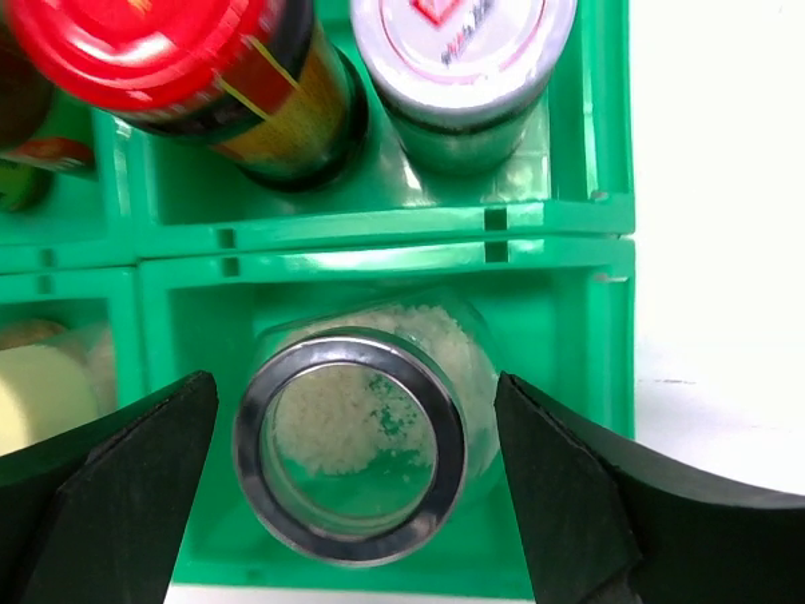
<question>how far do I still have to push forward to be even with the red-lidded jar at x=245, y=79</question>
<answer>0.04 meters</answer>
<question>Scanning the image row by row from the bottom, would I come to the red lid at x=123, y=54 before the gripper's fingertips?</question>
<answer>no</answer>
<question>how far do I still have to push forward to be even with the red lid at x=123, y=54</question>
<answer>0.04 meters</answer>
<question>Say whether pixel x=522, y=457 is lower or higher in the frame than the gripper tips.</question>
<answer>lower</answer>
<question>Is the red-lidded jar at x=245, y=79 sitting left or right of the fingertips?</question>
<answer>left</answer>
